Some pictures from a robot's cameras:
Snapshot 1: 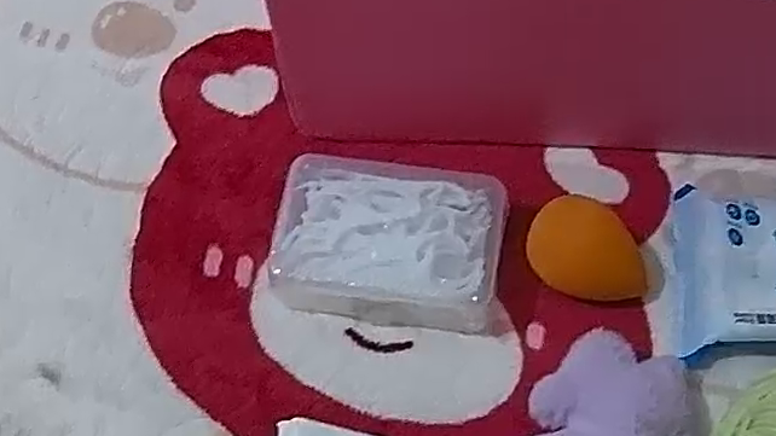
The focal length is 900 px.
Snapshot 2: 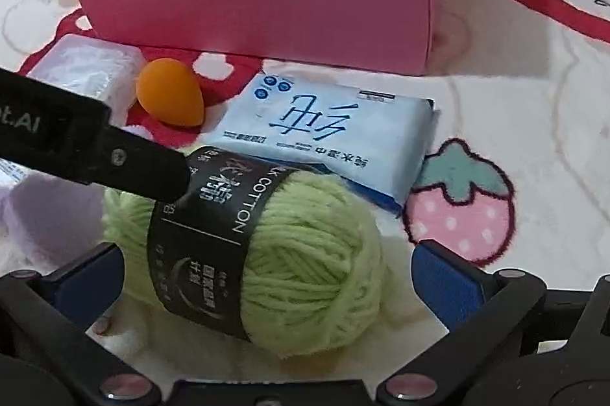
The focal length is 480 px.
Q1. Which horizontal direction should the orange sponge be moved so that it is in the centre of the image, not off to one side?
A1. Right.

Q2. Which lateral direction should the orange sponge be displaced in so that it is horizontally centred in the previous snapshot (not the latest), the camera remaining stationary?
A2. Left.

